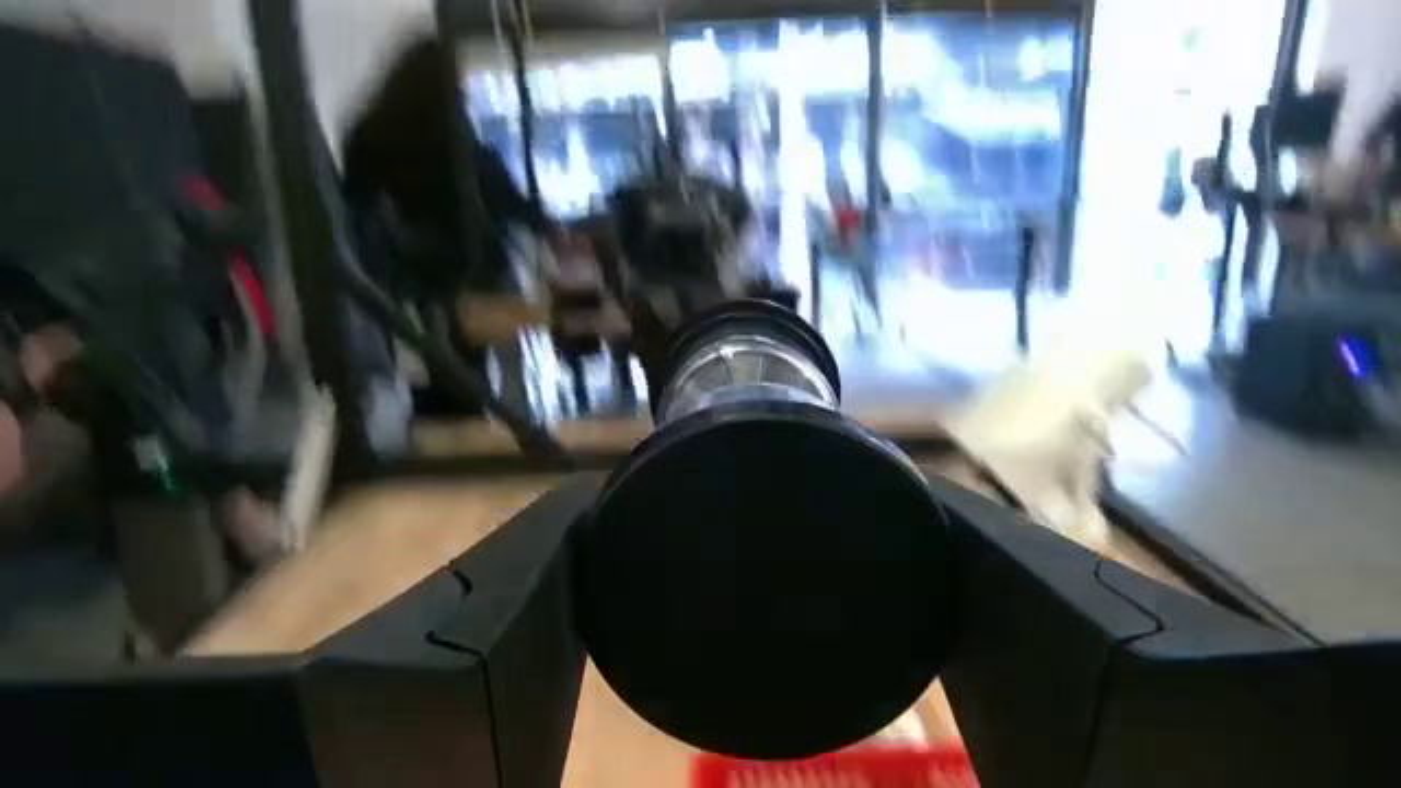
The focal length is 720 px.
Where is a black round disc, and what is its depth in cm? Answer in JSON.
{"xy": [767, 589], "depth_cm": 8.3}
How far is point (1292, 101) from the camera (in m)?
3.218
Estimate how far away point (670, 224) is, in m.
0.534
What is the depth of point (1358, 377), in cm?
279.4
